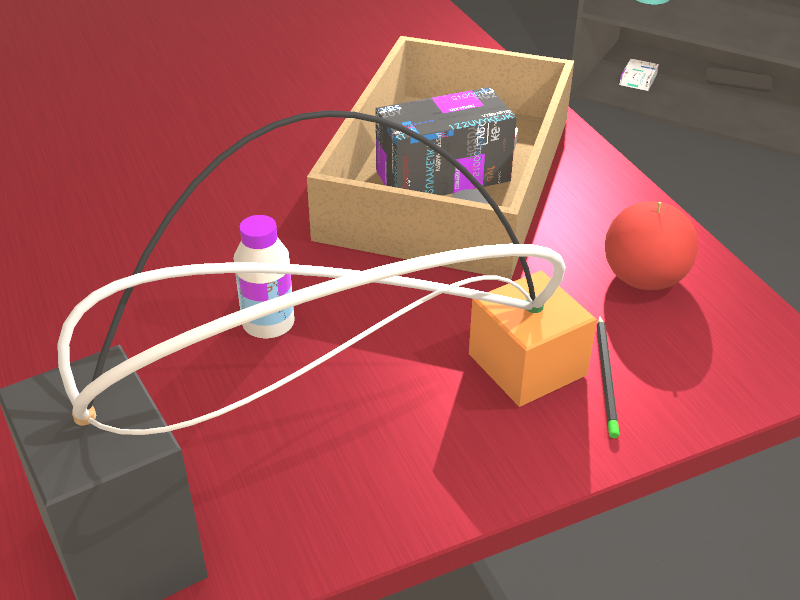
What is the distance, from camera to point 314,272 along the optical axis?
2.215 feet

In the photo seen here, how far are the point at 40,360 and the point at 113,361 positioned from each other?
0.756 ft

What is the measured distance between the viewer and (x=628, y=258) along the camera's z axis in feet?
2.971

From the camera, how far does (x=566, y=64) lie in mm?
1118

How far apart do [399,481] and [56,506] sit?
0.271 meters

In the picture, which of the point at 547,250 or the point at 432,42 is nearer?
the point at 547,250

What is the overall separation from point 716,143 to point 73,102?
1.520 meters

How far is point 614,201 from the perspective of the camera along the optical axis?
1.052 meters

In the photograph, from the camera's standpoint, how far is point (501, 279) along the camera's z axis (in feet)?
2.480

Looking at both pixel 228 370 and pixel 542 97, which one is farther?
pixel 542 97

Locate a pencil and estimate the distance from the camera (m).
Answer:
[607, 380], 0.846 m

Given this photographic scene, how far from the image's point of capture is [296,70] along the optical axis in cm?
126.0

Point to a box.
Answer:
[454,129]

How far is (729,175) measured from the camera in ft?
7.098

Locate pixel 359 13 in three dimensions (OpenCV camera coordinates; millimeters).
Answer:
(-55, -388, 1380)

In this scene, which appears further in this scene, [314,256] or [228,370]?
[314,256]

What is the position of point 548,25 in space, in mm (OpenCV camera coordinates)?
(392, -724, 2693)

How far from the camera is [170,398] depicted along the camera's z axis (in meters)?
0.839

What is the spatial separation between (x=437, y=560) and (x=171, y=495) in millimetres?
203
